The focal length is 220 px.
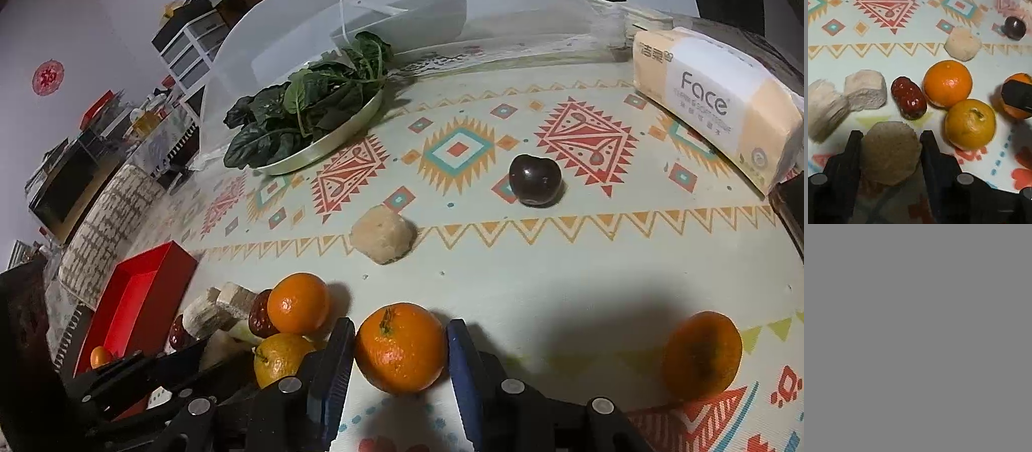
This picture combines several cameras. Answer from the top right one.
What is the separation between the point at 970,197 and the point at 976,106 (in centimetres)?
7.3

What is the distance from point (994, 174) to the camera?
14.6cm

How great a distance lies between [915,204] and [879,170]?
0.123 ft

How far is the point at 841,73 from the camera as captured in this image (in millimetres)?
159

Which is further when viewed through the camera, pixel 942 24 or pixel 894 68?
pixel 942 24

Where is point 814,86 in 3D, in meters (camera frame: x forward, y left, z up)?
(0.119, 0.062, 0.014)

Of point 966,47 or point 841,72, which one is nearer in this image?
point 841,72

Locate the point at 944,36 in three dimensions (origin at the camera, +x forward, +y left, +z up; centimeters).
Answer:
(20.7, -2.6, 7.3)

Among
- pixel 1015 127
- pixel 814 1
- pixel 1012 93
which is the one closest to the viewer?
pixel 1012 93

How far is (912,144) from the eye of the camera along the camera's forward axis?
0.111 meters

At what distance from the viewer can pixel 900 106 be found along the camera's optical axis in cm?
14.2

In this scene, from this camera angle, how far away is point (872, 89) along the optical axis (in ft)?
0.420

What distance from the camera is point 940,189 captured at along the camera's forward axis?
8.3 cm

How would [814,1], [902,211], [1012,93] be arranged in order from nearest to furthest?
[902,211]
[1012,93]
[814,1]

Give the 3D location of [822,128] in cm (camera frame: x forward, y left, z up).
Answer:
(11.7, 5.5, -1.1)

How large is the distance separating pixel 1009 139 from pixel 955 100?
0.059 metres

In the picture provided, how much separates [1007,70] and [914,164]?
0.474 ft

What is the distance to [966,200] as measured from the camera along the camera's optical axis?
77mm

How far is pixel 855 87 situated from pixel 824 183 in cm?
6.7

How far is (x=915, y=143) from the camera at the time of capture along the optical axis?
11.2 centimetres

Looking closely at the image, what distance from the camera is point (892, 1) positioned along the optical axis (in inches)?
8.70

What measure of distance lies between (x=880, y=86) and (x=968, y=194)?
3.23 inches

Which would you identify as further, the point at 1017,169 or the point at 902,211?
the point at 1017,169
